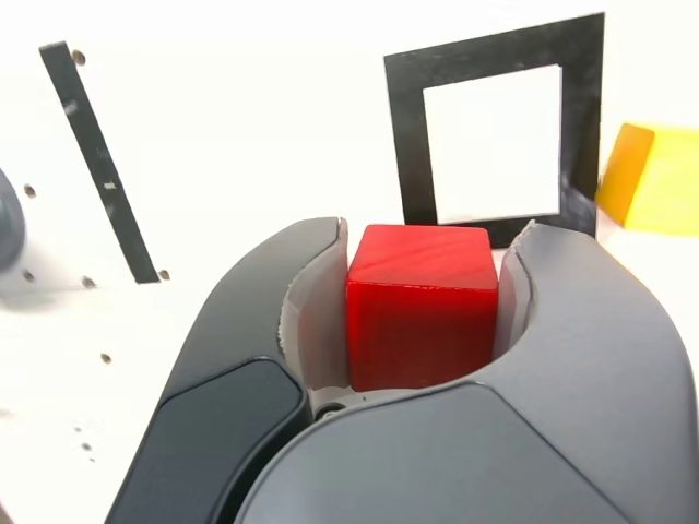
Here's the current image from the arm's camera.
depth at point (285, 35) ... 20.9 cm.
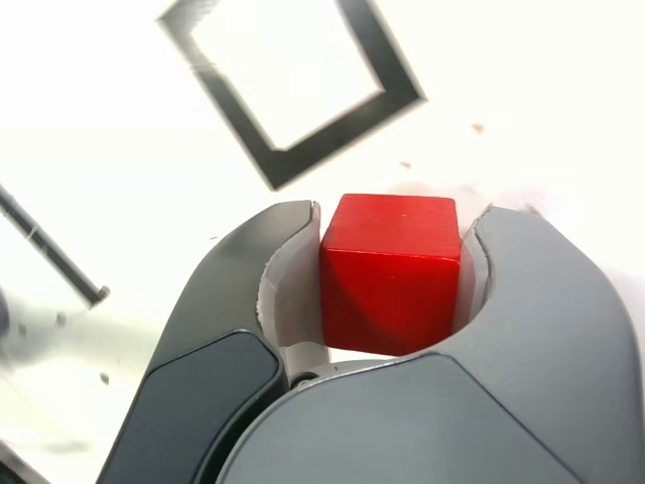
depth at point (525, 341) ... 6.3 cm.
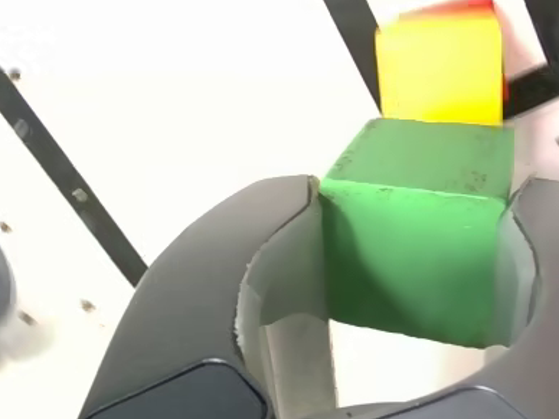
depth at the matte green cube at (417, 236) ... 10.8 cm.
